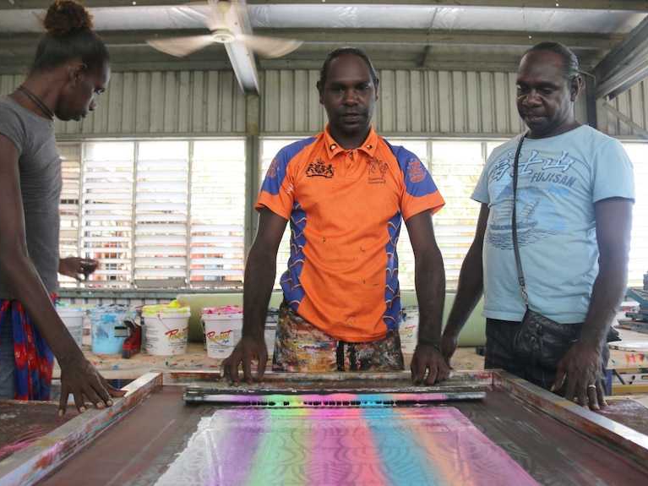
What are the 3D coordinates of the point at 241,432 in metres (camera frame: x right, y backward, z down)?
(-0.15, -0.90, 0.35)

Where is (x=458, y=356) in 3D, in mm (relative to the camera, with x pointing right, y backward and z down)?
(783, -2860, 661)

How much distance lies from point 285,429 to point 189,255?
15.9 feet

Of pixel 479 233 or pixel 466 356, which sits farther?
pixel 466 356

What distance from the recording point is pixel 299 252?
1.50m

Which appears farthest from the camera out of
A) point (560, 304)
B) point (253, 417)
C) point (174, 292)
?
point (174, 292)

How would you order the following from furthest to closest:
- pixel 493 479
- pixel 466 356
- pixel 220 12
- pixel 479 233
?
pixel 220 12, pixel 466 356, pixel 479 233, pixel 493 479

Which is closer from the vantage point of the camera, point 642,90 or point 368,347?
point 368,347

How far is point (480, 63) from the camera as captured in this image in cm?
581

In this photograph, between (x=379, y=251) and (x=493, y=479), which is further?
(x=379, y=251)

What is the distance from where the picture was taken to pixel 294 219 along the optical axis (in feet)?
5.07

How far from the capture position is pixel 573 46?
5.52 m

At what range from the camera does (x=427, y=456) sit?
0.78 metres

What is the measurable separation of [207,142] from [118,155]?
108 cm

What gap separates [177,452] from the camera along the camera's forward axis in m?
0.80

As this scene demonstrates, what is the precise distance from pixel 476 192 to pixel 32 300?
143 cm

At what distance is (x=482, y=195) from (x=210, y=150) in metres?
4.42

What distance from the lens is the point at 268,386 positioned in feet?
3.93

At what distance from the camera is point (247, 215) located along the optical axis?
5.53 m

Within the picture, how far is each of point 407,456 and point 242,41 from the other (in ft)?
13.4

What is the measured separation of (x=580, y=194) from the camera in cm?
143

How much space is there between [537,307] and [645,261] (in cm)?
533

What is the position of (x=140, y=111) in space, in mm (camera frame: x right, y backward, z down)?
(-2180, -5716, -1567)
